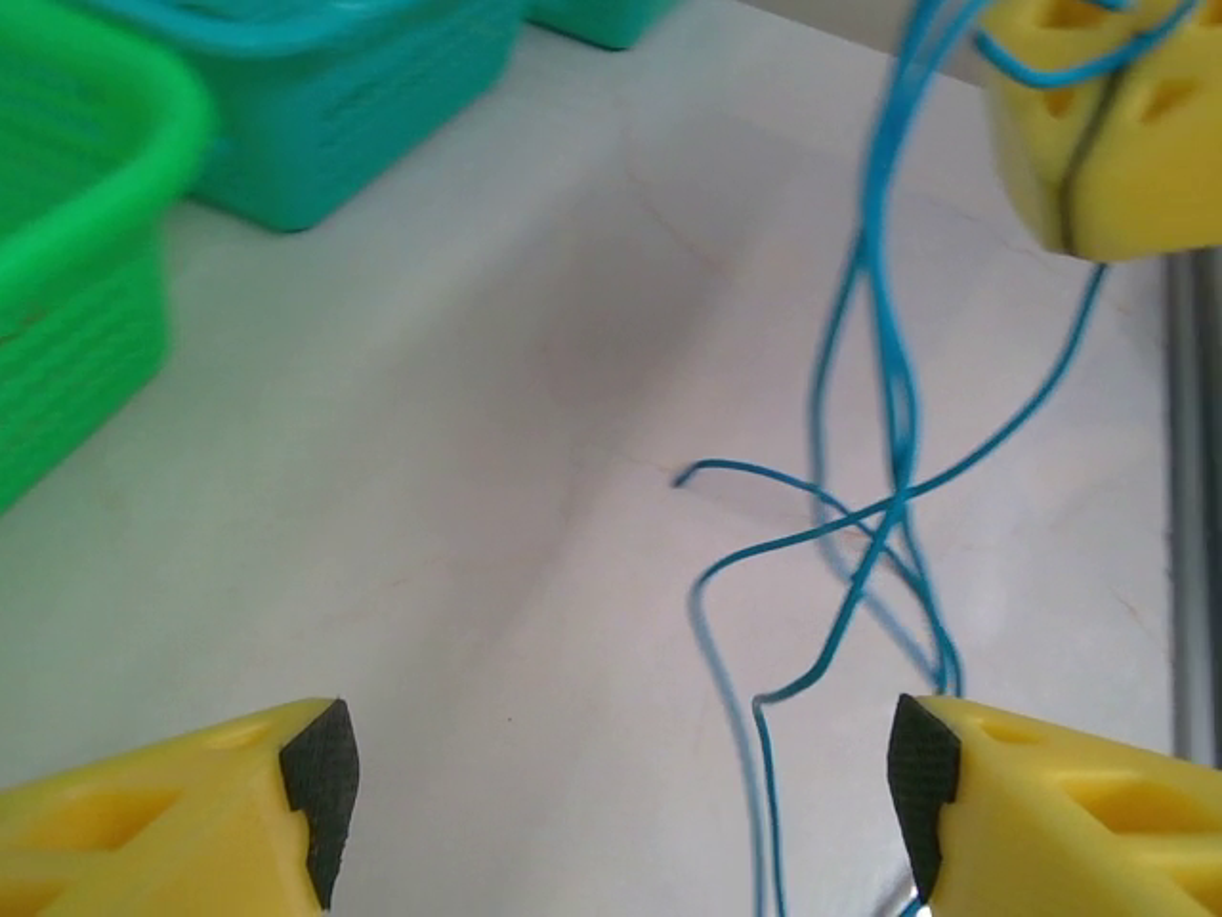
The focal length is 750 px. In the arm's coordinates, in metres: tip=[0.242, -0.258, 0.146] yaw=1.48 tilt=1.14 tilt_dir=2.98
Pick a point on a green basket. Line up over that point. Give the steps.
Green basket: pixel (104, 115)
Where the gripper would land: (556, 910)
Error right in the image ≈ -0.163 m
Error up in the image ≈ 0.208 m
Image right, in the arm's axes = (cos(yaw), sin(yaw)) = (cos(1.48), sin(1.48)) = (0.091, 0.996)
Image up, in the arm's axes = (-sin(yaw), cos(yaw)) = (-0.996, 0.091)
Move = error right × image right + error up × image up = -0.163 × (0.091, 0.996) + 0.208 × (-0.996, 0.091) = (-0.222, -0.143) m
Goal = tip + move = (0.242, -0.258) + (-0.222, -0.143) = (0.020, -0.401) m
Distance to move = √((-0.222)² + (-0.143)²) = 0.264 m
Lined up to begin with (within 0.02 m)? 0.264 ≥ 0.02, so no
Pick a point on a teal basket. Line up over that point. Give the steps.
Teal basket: pixel (329, 86)
Where the gripper would land: (556, 910)
Error right in the image ≈ -0.101 m
Error up in the image ≈ 0.252 m
Image right, in the arm's axes = (cos(yaw), sin(yaw)) = (cos(1.48), sin(1.48)) = (0.091, 0.996)
Image up, in the arm's axes = (-sin(yaw), cos(yaw)) = (-0.996, 0.091)
Move = error right × image right + error up × image up = -0.101 × (0.091, 0.996) + 0.252 × (-0.996, 0.091) = (-0.260, -0.078) m
Goal = tip + move = (0.242, -0.258) + (-0.260, -0.078) = (-0.018, -0.336) m
Distance to move = √((-0.260)² + (-0.078)²) = 0.271 m
Lined up to begin with (within 0.02 m)? 0.271 ≥ 0.02, so no
